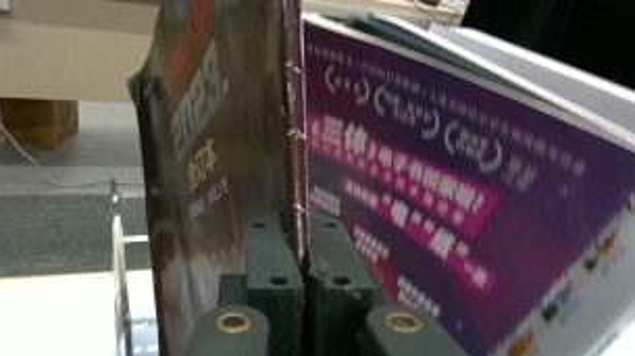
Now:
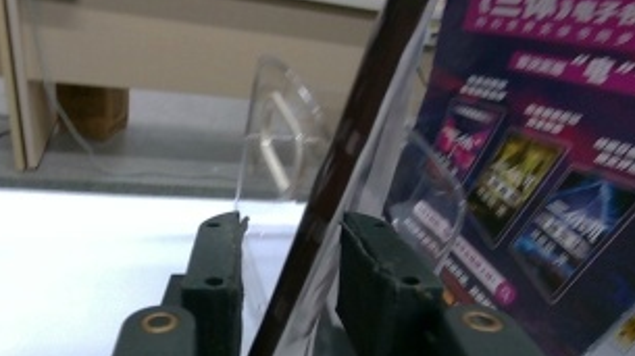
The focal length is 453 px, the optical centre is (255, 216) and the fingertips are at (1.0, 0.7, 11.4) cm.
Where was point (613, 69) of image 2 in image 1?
[408, 215]
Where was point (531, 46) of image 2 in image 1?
[353, 175]
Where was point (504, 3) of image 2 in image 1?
[329, 132]
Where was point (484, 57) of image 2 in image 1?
[321, 173]
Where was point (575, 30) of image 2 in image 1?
[381, 172]
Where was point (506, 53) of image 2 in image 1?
[337, 174]
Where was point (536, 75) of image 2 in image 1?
[359, 202]
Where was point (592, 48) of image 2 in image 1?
[394, 192]
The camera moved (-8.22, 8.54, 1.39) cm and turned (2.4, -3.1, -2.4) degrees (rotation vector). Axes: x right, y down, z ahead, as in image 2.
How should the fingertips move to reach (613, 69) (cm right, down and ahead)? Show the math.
In image 1: (408, 215)
Lens distortion: small
Corrected for the turn = (408, 215) rotated by (-2.4, 3.1, 2.4) degrees = (436, 241)
Parallax in x = 436 − 613 = -177 px
Pixels from centre = 436 − 255 = 181 px
Depth = (focal length × move right − pixels from centre × move ahead) ÷ parallax = (453 × (-8.22) − 181 × 1.39) ÷ (-177) = (-3723.66 − 251.59) ÷ (-177) = -3975.25 ÷ (-177) = 22.5 cm
Right of the camera ≈ 18.0 cm
Down from the camera ≈ -7.4 cm
Offset = (right, down, depth) − fingertips = (18.0, -7.4, 22.5) − (1.0, 0.7, 11.4) = (17.0, -8.1, 11.1) cm
If I closed now, would that point be between the fingertips? no
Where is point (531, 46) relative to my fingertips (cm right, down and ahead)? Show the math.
In image 1: (353, 175)
Lens distortion: small
Corrected for the turn = (353, 175) rotated by (-2.4, 3.1, 2.4) degrees = (380, 198)
Parallax in y = 198 − 46 = 152 px
Pixels from centre = 198 − 216 = -18 px
Depth = (focal length × move down − pixels from centre × move ahead) ÷ parallax = (453 × 8.54 − (-18) × 1.39) ÷ 152 = (3868.62 − (-25.02)) ÷ 152 = 3893.64 ÷ 152 = 25.6 cm
Right of the camera ≈ 15.8 cm
Down from the camera ≈ -9.8 cm
Offset = (right, down, depth) − fingertips = (15.8, -9.8, 25.6) − (1.0, 0.7, 11.4) = (14.8, -10.5, 14.2) cm
If I closed now, would that point be between the fingertips? no
